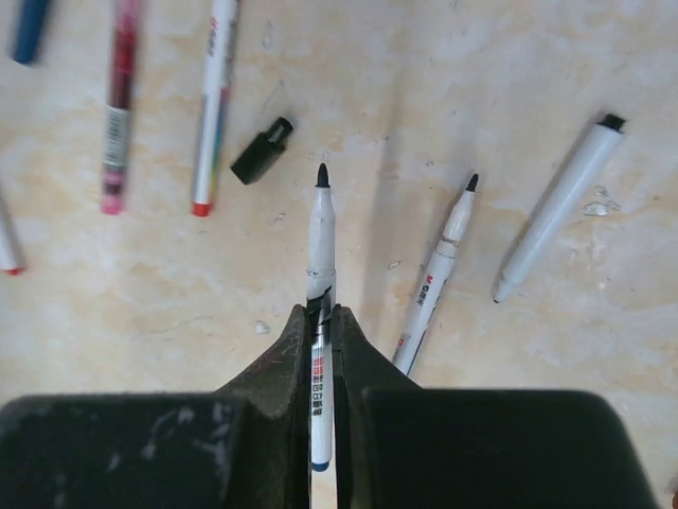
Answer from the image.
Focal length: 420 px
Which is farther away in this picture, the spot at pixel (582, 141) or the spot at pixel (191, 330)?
the spot at pixel (191, 330)

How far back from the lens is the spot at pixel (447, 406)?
3.3 centimetres

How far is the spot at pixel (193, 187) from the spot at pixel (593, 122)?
18.3 centimetres

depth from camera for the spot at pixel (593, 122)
15.5 centimetres

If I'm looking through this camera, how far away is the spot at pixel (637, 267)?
16.6 centimetres

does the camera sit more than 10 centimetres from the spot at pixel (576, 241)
yes

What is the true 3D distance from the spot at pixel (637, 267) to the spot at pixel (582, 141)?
5.6 centimetres

